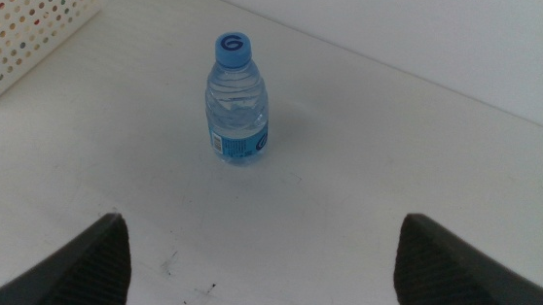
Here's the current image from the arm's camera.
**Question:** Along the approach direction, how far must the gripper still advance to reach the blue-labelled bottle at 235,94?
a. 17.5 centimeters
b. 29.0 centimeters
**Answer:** b

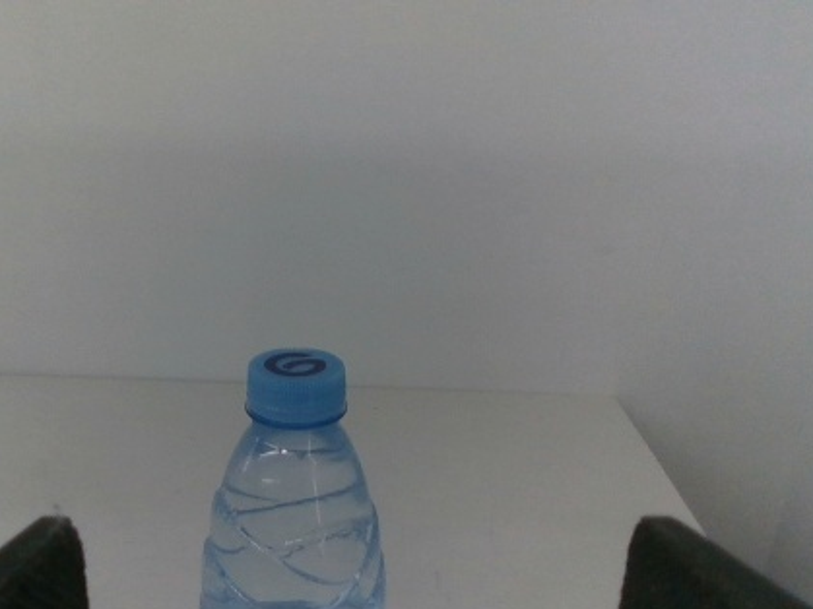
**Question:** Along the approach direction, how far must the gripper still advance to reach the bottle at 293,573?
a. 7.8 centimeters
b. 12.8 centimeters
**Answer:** b

